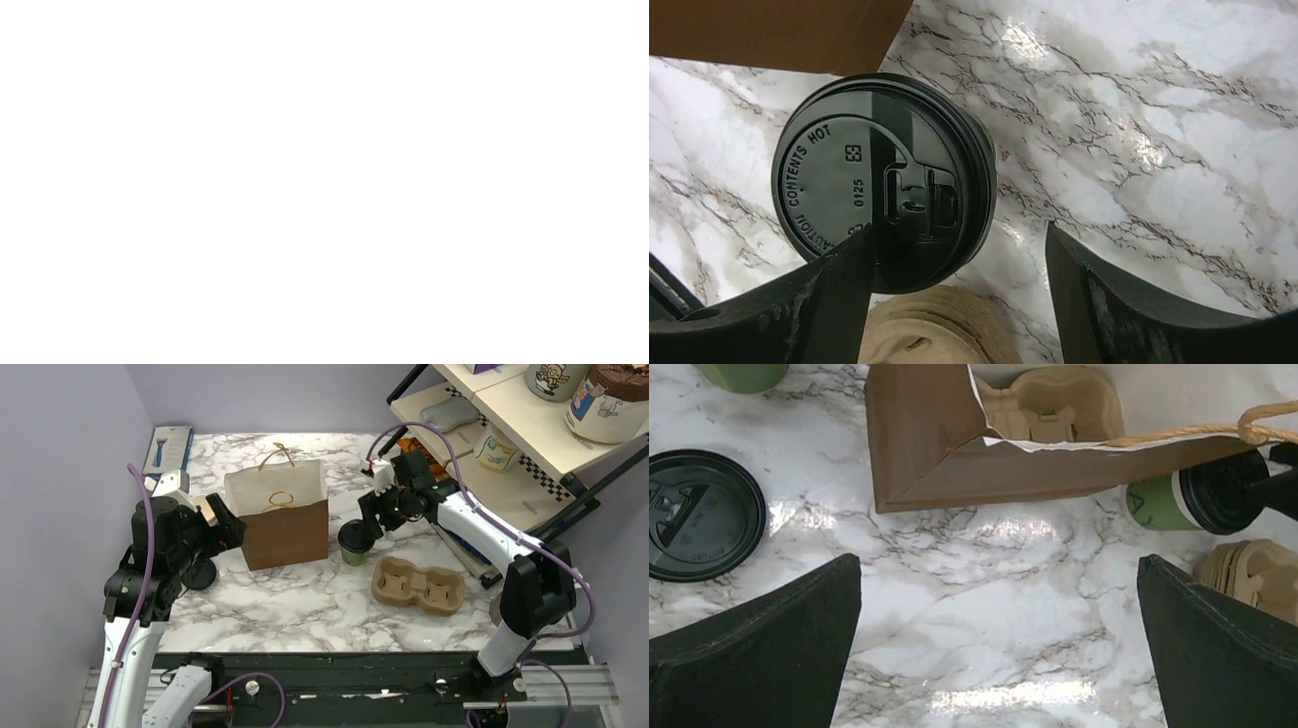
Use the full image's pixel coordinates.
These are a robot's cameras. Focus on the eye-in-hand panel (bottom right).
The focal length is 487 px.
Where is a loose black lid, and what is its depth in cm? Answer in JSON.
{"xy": [689, 514], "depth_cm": 33.9}
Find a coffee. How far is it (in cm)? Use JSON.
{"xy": [1200, 498], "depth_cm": 40.0}
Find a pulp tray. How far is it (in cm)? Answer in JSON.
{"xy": [1048, 405], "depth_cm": 44.3}
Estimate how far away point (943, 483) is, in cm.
29.0
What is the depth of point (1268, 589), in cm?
50.8
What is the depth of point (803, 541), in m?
0.38
